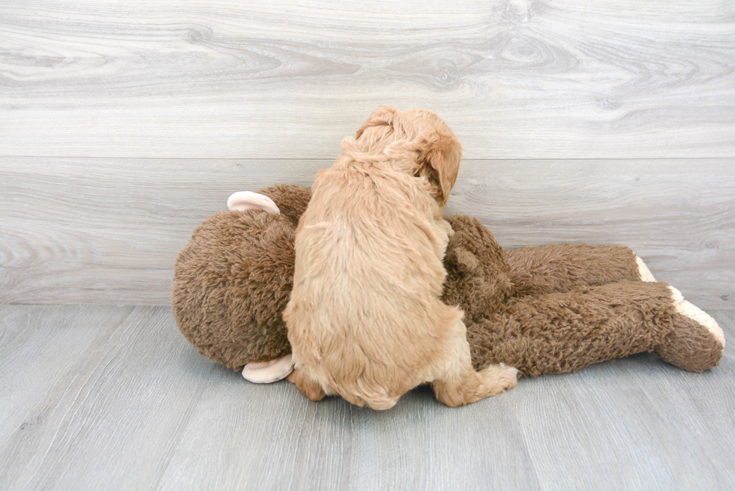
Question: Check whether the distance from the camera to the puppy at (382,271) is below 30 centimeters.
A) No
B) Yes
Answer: A

